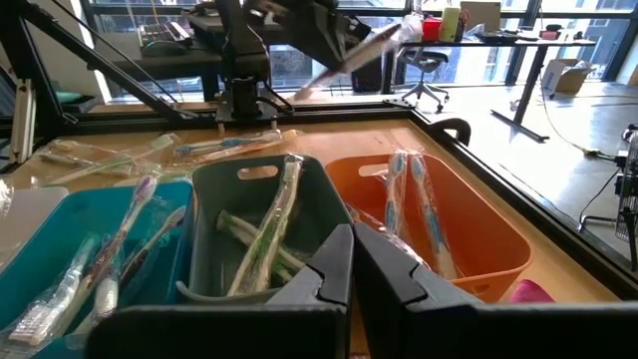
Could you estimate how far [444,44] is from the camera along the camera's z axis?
2.246m

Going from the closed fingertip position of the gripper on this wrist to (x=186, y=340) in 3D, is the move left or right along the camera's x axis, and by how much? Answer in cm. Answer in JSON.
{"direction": "left", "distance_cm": 2.5}

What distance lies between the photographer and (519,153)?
261.8 centimetres

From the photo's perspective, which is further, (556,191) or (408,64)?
(408,64)

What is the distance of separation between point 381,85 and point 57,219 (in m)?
3.168

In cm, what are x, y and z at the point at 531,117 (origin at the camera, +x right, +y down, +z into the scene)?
(214.6, -63.6, 330.7)

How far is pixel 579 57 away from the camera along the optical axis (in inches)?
154.43

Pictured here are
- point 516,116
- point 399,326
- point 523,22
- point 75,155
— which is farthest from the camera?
point 523,22

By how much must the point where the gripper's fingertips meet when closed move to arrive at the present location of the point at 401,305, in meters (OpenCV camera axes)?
(0.003, 0.005, -0.050)

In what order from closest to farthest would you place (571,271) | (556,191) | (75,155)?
1. (571,271)
2. (75,155)
3. (556,191)

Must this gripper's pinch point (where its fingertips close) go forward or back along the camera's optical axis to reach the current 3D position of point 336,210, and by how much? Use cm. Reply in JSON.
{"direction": "forward", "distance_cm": 20.7}

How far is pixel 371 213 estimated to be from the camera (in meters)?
0.409

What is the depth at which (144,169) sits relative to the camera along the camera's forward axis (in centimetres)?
50.4

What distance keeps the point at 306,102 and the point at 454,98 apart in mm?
3410

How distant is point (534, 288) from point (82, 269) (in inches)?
16.12

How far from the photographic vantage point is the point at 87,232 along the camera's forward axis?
0.344 meters

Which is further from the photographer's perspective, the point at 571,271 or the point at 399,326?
the point at 571,271

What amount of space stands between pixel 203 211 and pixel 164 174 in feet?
0.567

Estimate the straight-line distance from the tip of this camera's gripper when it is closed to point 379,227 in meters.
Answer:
0.227

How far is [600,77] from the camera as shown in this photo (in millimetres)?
4191

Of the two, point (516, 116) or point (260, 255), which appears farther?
point (516, 116)

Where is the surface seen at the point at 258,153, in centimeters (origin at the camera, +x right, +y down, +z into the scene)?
(-12.1, -4.6, 58.6)

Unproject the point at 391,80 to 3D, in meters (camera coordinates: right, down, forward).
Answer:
(0.623, -0.924, 3.023)

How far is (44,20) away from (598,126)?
402.0 centimetres

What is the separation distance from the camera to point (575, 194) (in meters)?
2.075

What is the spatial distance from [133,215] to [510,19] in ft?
13.887

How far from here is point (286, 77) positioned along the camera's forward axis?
345.1 centimetres
